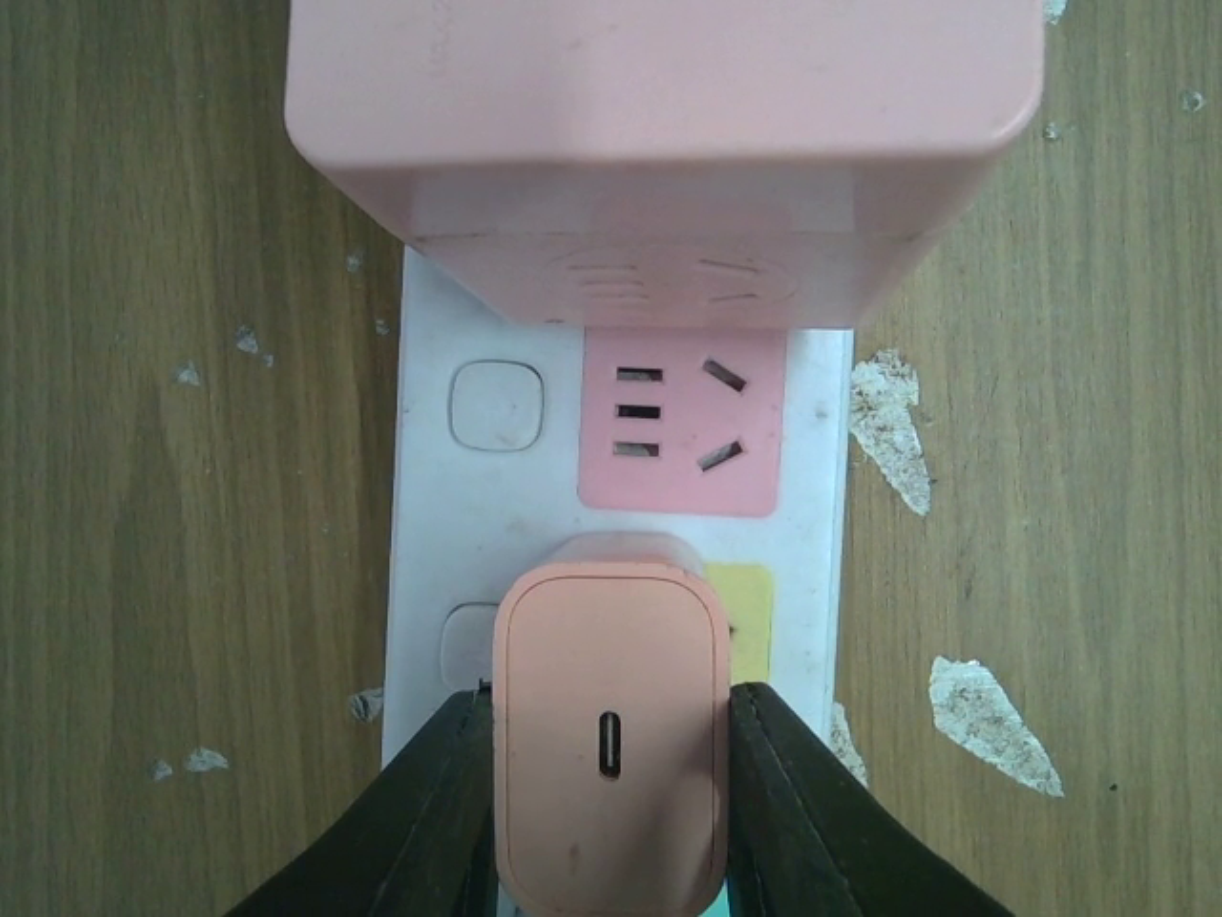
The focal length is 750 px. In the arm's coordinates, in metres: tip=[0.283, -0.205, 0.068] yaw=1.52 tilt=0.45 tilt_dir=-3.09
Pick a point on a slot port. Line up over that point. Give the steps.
Slot port: pixel (611, 742)
Where the gripper would land: (614, 735)
Error right in the image: about 0.000 m
Error up in the image: about 0.003 m
Image right, in the arm's axes = (cos(yaw), sin(yaw)) = (cos(1.52), sin(1.52)) = (0.051, 0.999)
Image up, in the arm's axes = (-sin(yaw), cos(yaw)) = (-0.999, 0.051)
Move = error right * image right + error up * image up = 0.000 * (0.051, 0.999) + 0.003 * (-0.999, 0.051) = (-0.003, 0.000) m
New position = tip + move = (0.283, -0.205) + (-0.003, 0.000) = (0.280, -0.205) m
Length of the move = sqrt((-0.003)^2 + 0.000^2) = 0.003 m
Lined up to begin with (within 0.02 m)? 0.003 < 0.02, so yes
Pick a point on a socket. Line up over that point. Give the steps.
Socket: pixel (430, 516)
Where the gripper would land: (614, 735)
Error right in the image: about -0.032 m
Error up in the image: about 0.026 m
Image right, in the arm's axes = (cos(yaw), sin(yaw)) = (cos(1.52), sin(1.52)) = (0.051, 0.999)
Image up, in the arm's axes = (-sin(yaw), cos(yaw)) = (-0.999, 0.051)
Move = error right * image right + error up * image up = -0.032 * (0.051, 0.999) + 0.026 * (-0.999, 0.051) = (-0.028, -0.031) m
New position = tip + move = (0.283, -0.205) + (-0.028, -0.031) = (0.255, -0.236) m
Length of the move = sqrt((-0.028)^2 + (-0.031)^2) = 0.042 m
Lined up to begin with (within 0.02 m)? 0.042 >= 0.02, so no
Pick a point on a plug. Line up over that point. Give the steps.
Plug: pixel (611, 650)
Where the gripper would land: (614, 735)
Error right in the image: about 0.000 m
Error up in the image: about 0.013 m
Image right, in the arm's axes = (cos(yaw), sin(yaw)) = (cos(1.52), sin(1.52)) = (0.051, 0.999)
Image up, in the arm's axes = (-sin(yaw), cos(yaw)) = (-0.999, 0.051)
Move = error right * image right + error up * image up = 0.000 * (0.051, 0.999) + 0.013 * (-0.999, 0.051) = (-0.013, 0.001) m
New position = tip + move = (0.283, -0.205) + (-0.013, 0.001) = (0.270, -0.204) m
Length of the move = sqrt((-0.013)^2 + 0.001^2) = 0.013 m
Lined up to begin with (within 0.02 m)? 0.013 < 0.02, so yes
